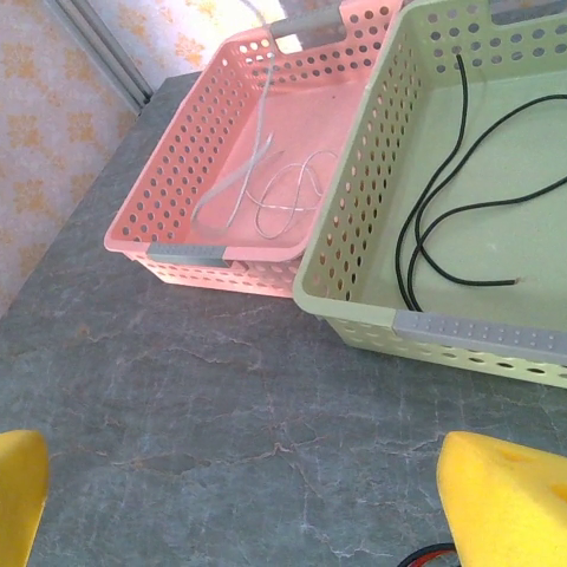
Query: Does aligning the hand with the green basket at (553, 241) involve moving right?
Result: yes
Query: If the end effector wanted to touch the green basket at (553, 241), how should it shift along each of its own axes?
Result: 202 millimetres right; 36 millimetres down; 211 millimetres forward
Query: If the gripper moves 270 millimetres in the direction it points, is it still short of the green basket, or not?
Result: no
